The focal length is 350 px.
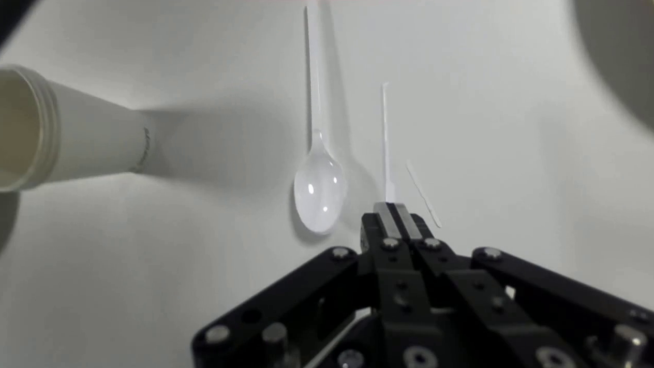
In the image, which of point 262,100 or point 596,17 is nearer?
point 596,17

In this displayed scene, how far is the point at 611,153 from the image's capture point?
0.208m

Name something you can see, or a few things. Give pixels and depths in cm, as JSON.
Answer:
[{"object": "paper cup", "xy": [92, 133], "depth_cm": 23.9}, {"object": "spoon", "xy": [320, 190], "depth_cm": 24.2}]

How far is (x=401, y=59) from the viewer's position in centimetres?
24.1

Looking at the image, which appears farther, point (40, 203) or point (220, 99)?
point (40, 203)

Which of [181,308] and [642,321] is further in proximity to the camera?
[181,308]

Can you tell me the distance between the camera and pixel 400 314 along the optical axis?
0.084 m

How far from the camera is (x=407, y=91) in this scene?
9.45 inches

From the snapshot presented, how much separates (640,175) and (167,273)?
339 millimetres

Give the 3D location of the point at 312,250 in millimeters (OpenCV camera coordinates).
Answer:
(-11, 49, 263)

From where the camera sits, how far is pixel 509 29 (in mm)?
221

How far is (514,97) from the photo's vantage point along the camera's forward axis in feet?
0.726

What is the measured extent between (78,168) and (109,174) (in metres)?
0.041

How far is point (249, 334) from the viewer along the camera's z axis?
0.276 ft

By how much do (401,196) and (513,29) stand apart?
12.4cm

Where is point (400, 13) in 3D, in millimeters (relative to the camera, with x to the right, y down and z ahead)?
(50, -115, 240)

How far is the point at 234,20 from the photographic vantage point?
0.277 metres

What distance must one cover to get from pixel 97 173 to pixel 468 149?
26.7 centimetres
